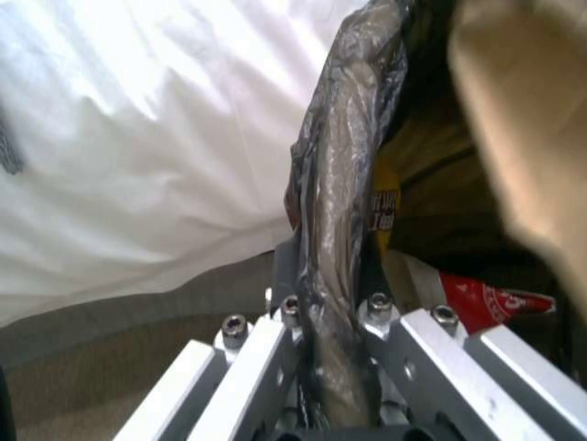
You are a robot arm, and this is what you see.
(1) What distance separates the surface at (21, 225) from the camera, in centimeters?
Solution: around 28.8cm
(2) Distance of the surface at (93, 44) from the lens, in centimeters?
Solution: around 23.7cm
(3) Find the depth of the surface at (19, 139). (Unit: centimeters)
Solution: around 25.4cm
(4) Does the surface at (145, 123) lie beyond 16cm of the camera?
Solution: yes
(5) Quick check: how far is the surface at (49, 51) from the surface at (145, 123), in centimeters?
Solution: around 7.8cm
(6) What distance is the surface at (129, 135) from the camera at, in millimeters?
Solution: around 264mm
